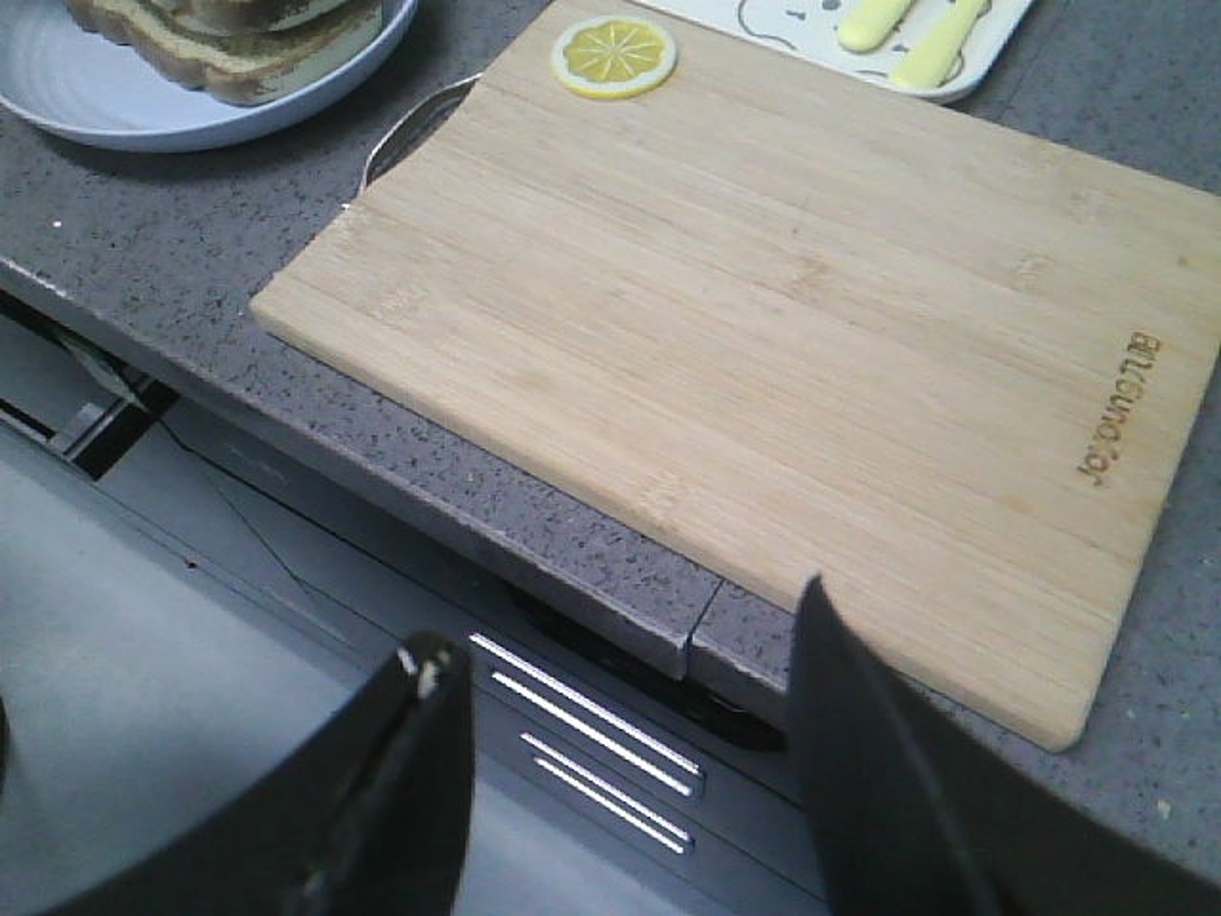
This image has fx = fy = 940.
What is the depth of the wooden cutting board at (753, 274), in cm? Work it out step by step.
Real size: about 32.0 cm
Edges: (455, 117), (1166, 491)
Size in pixels = sqrt((1166 - 455)^2 + (491 - 117)^2) = 803 px
Depth = focal length * real size / size in pixels = 940 * 32.0 / 803 = 37.5 cm
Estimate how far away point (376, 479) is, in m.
0.357
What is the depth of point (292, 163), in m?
0.440
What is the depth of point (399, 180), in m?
0.406
